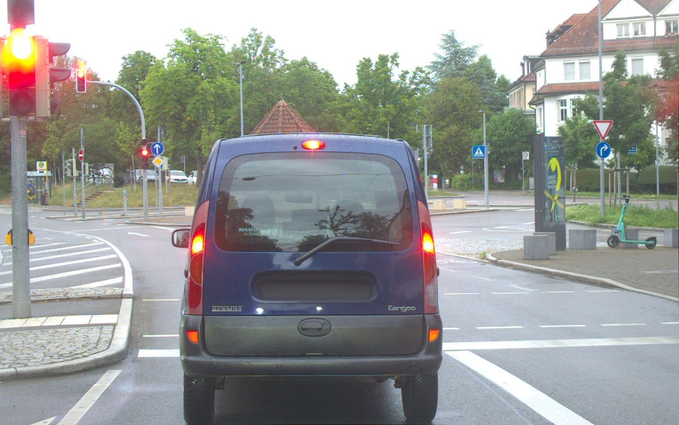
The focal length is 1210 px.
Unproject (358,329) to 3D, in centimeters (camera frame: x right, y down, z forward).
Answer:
(12, 70, 708)

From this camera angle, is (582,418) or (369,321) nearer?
(369,321)

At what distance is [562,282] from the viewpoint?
62.1ft

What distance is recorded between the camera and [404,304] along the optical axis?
7.13 m

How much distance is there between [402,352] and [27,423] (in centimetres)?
261

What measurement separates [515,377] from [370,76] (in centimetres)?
6940

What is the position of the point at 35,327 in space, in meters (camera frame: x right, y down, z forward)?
(-3.25, 1.27, 13.07)

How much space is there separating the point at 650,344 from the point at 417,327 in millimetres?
5258

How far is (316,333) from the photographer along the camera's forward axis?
7098mm

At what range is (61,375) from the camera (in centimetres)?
962

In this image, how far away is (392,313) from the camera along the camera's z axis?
712cm

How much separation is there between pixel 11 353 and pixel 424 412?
4.45m

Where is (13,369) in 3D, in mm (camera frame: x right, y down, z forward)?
(-2595, 1278, 9700)

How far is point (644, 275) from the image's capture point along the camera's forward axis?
18.8 m

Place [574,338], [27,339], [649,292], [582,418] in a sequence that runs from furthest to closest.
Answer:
[649,292] → [574,338] → [27,339] → [582,418]

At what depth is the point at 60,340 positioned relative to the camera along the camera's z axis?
1122 cm

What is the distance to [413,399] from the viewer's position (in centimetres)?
785

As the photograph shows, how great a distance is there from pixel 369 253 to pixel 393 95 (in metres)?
71.8

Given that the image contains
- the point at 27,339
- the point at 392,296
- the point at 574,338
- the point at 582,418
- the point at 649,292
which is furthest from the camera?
the point at 649,292

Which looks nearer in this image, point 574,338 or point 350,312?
point 350,312

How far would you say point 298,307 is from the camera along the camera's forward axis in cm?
712

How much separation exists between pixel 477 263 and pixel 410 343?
1670cm
